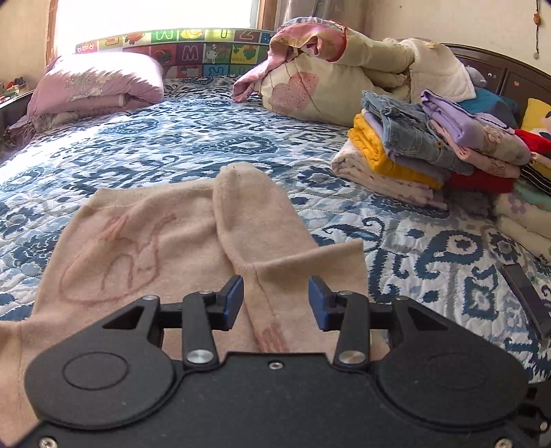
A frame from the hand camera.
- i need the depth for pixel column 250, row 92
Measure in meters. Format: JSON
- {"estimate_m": 1.059}
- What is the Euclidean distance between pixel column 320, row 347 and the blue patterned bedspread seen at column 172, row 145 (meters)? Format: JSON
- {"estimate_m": 0.556}
